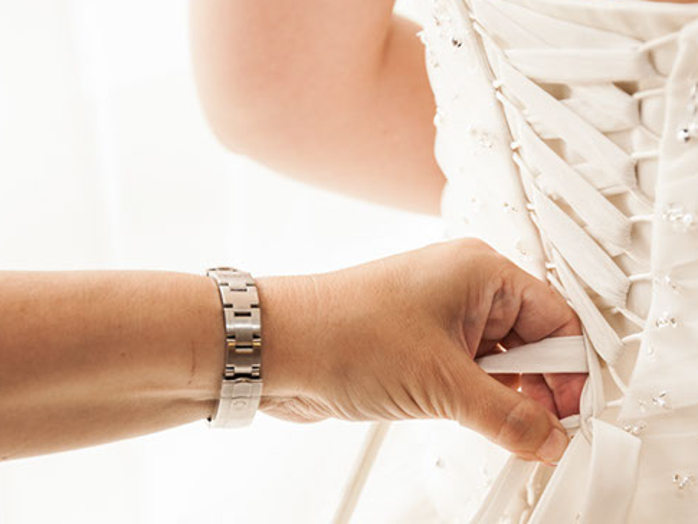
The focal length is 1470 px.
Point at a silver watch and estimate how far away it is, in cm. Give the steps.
Position in the image: (239, 347)
Edges: (238, 269), (239, 425)
Apparent size = √((239 - 238)² + (425 - 269)²) = 156 px
Physical size ≈ 5.3 cm
Distance = focal length · physical size / apparent size = 1470 · 5.3 / 156 = 49.9 cm
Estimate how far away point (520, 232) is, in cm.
53.1
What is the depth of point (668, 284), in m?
0.484
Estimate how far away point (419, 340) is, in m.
0.498
